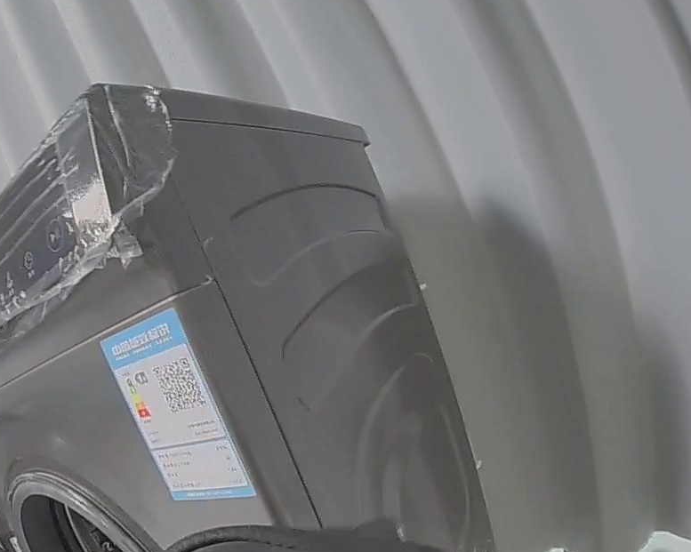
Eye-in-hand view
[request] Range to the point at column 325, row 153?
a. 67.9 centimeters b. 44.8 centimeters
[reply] b
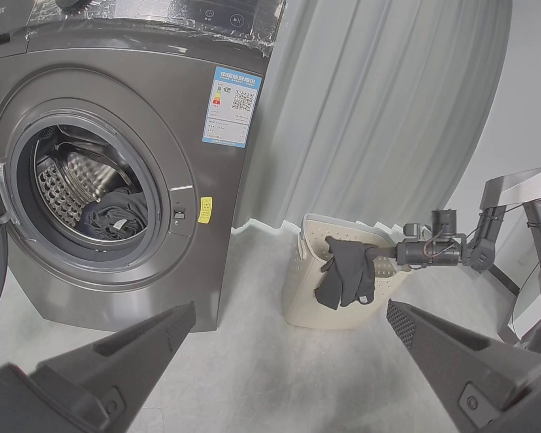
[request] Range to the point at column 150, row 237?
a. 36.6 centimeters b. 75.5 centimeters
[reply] a
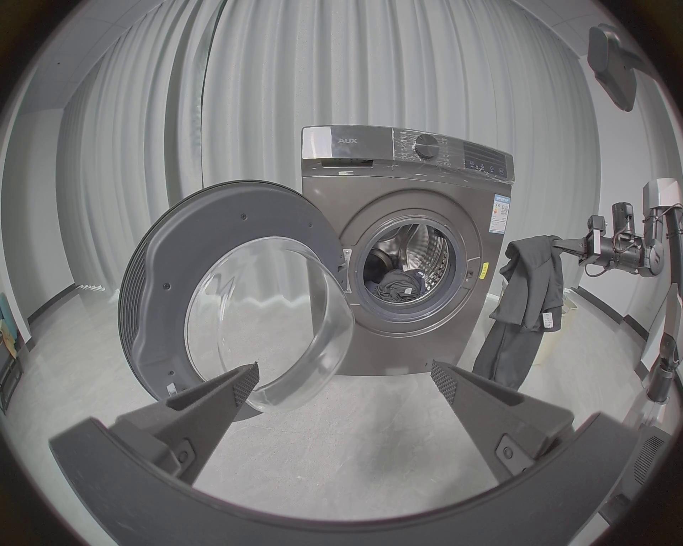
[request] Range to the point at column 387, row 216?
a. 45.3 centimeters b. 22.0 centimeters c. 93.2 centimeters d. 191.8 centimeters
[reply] a
